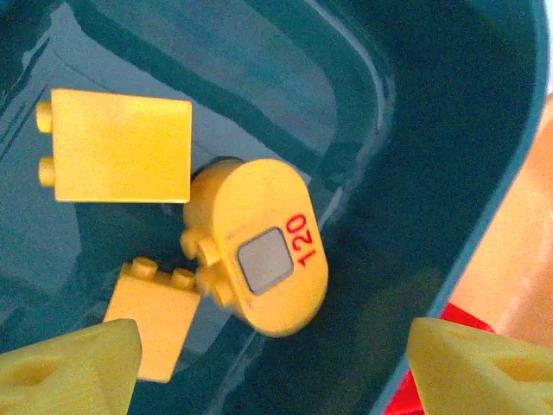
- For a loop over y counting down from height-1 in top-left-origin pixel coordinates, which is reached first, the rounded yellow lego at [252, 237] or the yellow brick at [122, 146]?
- The rounded yellow lego
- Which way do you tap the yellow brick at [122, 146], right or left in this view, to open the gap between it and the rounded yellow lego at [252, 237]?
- Left
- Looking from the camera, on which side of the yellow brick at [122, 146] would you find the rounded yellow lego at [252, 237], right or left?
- Right
